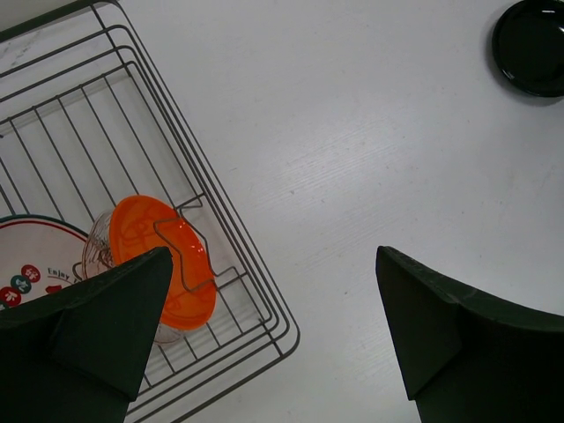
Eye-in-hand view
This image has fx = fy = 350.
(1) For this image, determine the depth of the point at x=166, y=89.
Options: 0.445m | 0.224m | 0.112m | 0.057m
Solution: 0.445m
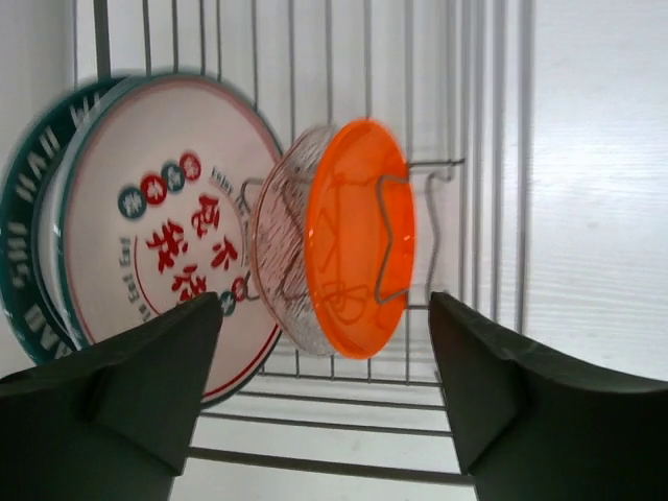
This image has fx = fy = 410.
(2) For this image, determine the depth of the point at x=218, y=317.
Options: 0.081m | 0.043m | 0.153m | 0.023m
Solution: 0.153m
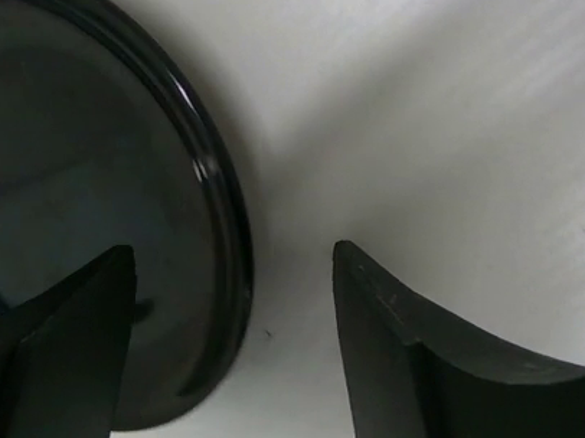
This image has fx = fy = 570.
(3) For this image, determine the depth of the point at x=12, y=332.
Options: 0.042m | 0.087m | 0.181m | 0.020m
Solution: 0.087m
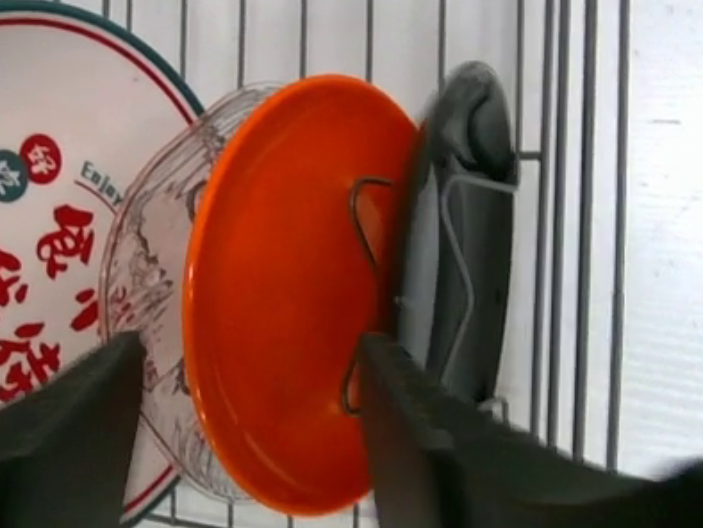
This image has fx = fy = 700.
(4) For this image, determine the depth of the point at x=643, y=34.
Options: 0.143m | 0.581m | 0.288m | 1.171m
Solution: 0.288m
